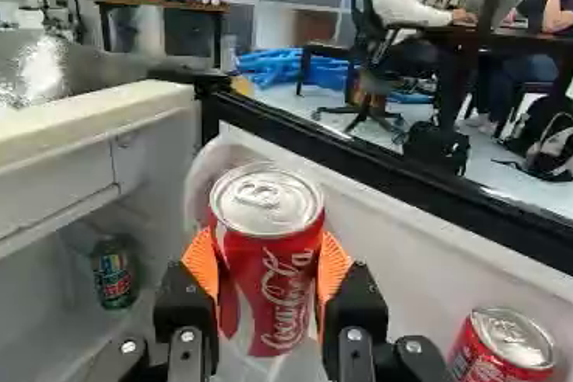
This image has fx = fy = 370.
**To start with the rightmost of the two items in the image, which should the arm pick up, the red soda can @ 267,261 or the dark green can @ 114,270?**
The red soda can

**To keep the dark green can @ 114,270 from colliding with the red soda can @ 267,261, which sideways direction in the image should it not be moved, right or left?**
Right

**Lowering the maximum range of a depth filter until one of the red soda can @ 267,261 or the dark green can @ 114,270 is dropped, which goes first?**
The dark green can

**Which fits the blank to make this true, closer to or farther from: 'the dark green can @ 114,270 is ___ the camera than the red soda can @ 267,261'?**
Farther from

